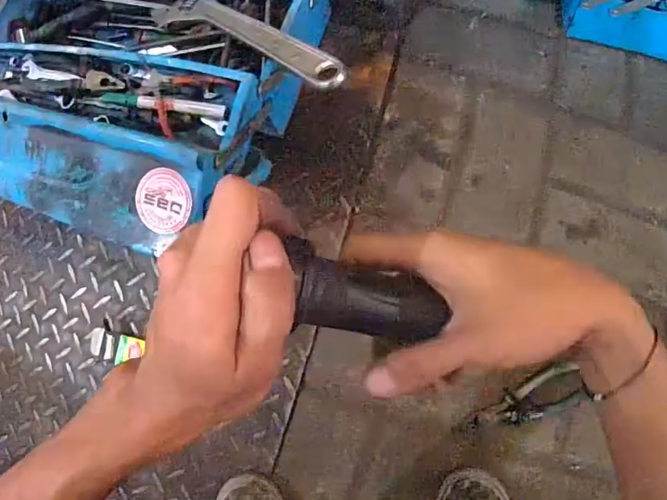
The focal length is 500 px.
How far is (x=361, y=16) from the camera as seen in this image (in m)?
0.629

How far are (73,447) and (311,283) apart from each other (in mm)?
157

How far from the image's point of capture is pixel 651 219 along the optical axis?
0.545 m

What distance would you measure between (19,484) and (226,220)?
0.655 ft

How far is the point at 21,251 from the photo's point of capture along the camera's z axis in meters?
0.640

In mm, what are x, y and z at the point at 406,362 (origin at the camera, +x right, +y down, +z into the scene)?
(37, 55, 242)

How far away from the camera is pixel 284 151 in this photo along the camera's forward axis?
61.2 centimetres

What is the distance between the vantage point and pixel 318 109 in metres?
0.614

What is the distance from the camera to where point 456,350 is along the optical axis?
238mm

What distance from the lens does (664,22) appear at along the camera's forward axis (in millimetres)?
481

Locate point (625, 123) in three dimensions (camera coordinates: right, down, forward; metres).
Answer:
(0.399, -0.174, 0.579)

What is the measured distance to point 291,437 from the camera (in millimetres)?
550

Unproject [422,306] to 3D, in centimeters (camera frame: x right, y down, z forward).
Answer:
(4.4, 2.7, 24.4)

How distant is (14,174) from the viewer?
465mm
